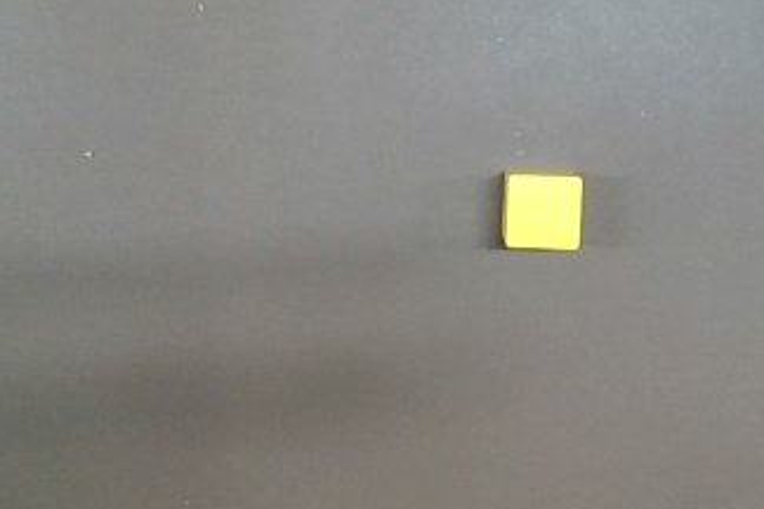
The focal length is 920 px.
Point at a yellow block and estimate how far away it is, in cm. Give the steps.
Position in the image: (541, 201)
Opposite edges: (503, 212), (581, 212)
Size in pixels = 581 - 503 = 78 px
Real size ≈ 5.4 cm
Distance from the camera = focal length × real size / size in pixels = 920 × 5.4 / 78 = 63.7 cm
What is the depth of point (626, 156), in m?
0.664
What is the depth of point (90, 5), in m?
0.663
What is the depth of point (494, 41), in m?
0.656
